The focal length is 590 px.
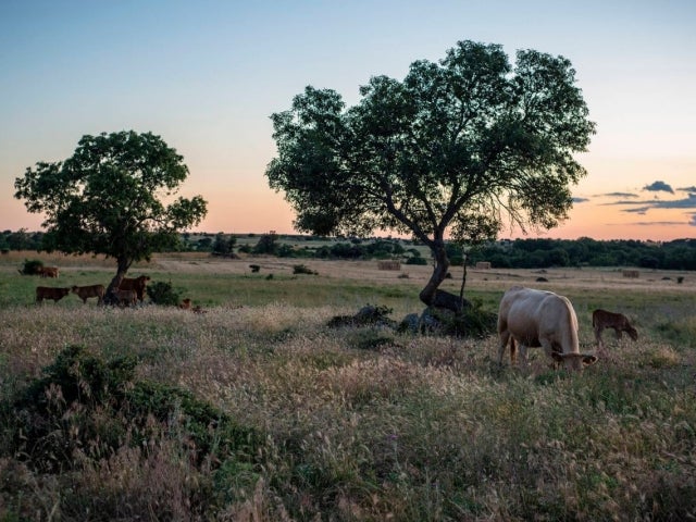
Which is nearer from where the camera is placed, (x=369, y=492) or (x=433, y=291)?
(x=369, y=492)

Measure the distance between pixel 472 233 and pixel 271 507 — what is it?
20610mm

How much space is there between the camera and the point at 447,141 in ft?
68.5

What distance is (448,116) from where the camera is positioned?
22016 mm

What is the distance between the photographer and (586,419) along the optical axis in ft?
22.0

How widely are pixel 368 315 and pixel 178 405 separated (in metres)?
13.7

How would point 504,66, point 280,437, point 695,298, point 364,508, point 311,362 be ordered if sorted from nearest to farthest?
point 364,508 → point 280,437 → point 311,362 → point 504,66 → point 695,298

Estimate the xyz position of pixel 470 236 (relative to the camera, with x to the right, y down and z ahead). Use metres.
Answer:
(5.05, -1.01, 24.47)

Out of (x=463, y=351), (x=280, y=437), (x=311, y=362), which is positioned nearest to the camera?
(x=280, y=437)

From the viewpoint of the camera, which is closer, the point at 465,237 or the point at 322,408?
the point at 322,408

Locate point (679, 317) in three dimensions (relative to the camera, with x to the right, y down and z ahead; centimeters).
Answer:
(1476, 250, 2644)

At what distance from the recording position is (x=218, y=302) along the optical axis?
3447 centimetres

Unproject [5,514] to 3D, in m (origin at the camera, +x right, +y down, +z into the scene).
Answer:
(-2.70, 2.00, 4.68)

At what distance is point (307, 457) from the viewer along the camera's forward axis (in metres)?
5.98

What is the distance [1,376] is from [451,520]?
7.74 metres

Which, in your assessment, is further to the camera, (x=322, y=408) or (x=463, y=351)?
(x=463, y=351)

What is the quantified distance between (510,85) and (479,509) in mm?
19148

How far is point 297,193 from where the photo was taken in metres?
23.3

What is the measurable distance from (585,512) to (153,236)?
26.3 m

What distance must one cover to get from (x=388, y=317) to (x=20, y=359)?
13555 mm

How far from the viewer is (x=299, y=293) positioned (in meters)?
41.6

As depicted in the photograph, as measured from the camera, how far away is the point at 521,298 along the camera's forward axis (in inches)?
533

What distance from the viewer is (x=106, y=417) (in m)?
6.67
